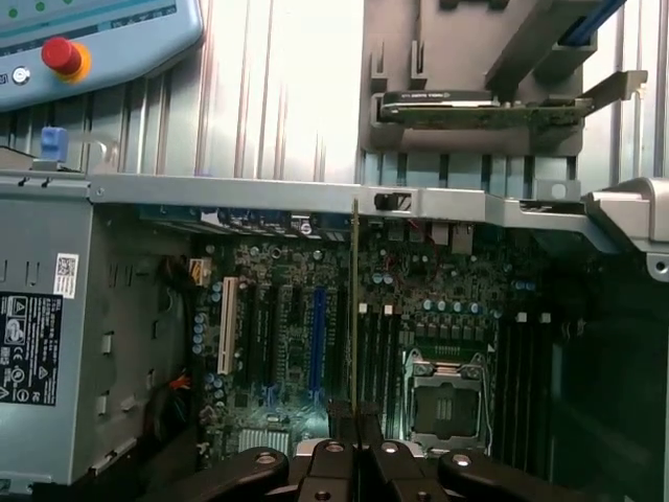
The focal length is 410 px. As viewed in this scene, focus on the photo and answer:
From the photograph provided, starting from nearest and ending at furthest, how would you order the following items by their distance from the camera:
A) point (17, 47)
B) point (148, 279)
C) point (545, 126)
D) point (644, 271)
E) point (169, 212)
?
point (644, 271)
point (169, 212)
point (148, 279)
point (545, 126)
point (17, 47)

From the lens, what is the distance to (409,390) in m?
0.363

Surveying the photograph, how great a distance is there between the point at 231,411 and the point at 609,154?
42.9 cm

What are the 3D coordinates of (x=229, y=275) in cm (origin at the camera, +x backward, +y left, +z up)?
(-37.9, 9.6, -1.8)

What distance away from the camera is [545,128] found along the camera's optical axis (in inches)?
13.81

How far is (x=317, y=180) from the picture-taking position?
39.5cm

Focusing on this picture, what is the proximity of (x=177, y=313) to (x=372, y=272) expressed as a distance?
177mm

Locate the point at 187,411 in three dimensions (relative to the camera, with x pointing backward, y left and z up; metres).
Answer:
(-0.353, 0.126, -0.134)

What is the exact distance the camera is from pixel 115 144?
1.336ft

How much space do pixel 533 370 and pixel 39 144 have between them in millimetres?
519

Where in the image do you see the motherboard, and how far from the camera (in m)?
(418, 303), 0.369 m

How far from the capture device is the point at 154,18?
37.3 centimetres

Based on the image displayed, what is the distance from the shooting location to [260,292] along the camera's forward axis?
376mm

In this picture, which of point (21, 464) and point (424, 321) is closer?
point (21, 464)

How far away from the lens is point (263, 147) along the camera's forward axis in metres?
0.399

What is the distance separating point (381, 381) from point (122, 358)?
0.688ft

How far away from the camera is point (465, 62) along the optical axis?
15.25 inches

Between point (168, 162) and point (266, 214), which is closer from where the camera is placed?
point (266, 214)
